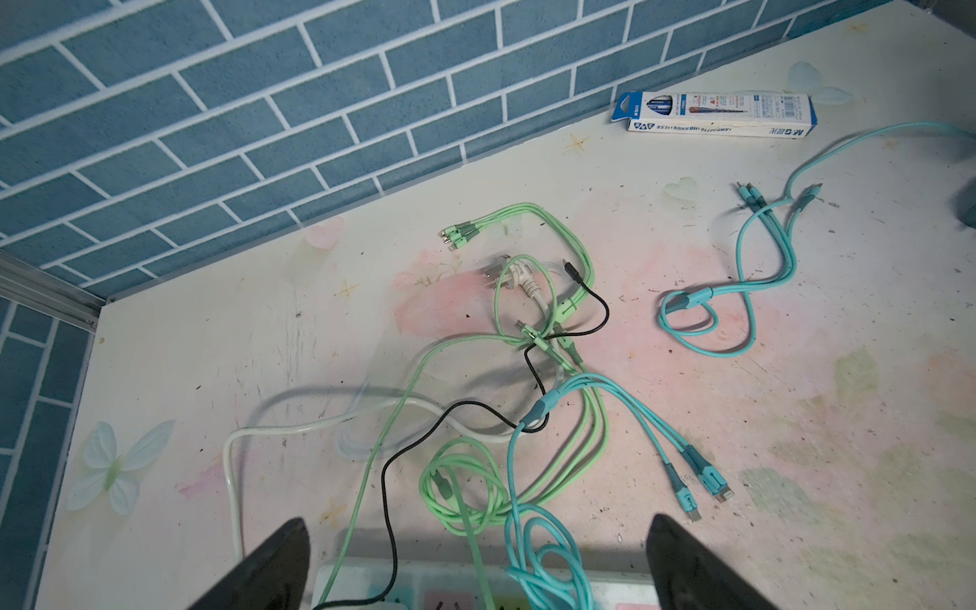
Measure the width of the blue-and-white pencil box at (718, 114) from the image.
about 0.047 metres

Find the real distance, not the image one, between the strip at (359, 573) and the blue-and-white pencil box at (718, 114).
about 0.566 metres

Which one's further back, the strip at (359, 573) or the blue-and-white pencil box at (718, 114)?
the blue-and-white pencil box

